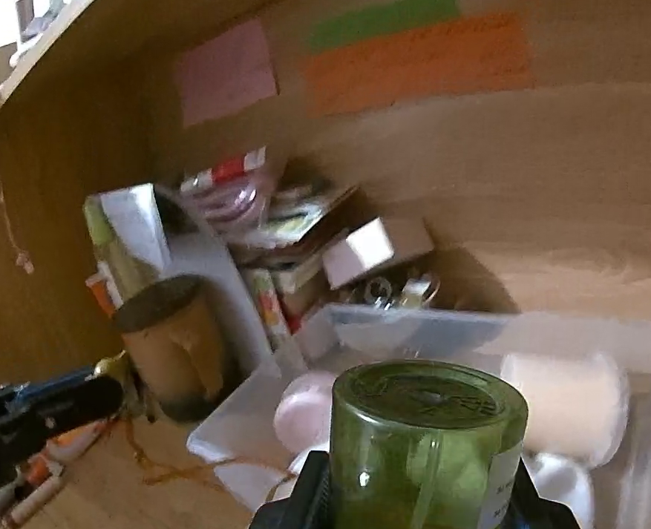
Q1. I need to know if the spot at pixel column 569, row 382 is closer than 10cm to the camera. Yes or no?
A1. no

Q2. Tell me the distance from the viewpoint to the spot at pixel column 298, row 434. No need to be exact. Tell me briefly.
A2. Looks like 28cm.

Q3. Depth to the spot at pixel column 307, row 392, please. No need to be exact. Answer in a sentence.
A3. I'd estimate 28cm.

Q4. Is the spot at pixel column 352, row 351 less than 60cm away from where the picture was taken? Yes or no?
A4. yes

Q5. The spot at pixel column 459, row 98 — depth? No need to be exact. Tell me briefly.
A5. 35cm or so.

